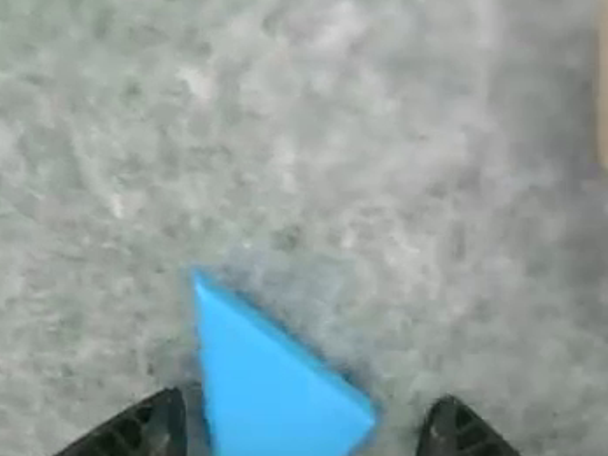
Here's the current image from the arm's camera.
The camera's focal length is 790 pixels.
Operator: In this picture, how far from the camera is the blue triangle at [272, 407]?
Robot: Somewhere near 11 centimeters.
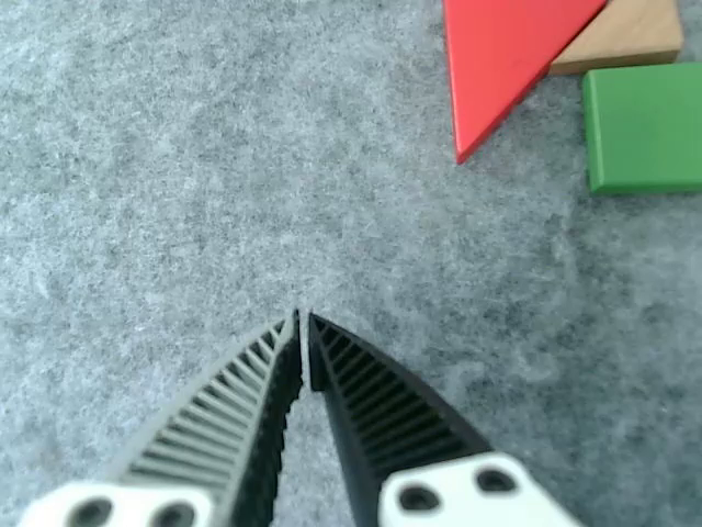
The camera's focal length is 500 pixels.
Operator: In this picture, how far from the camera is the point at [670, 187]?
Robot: Somewhere near 13 centimeters.
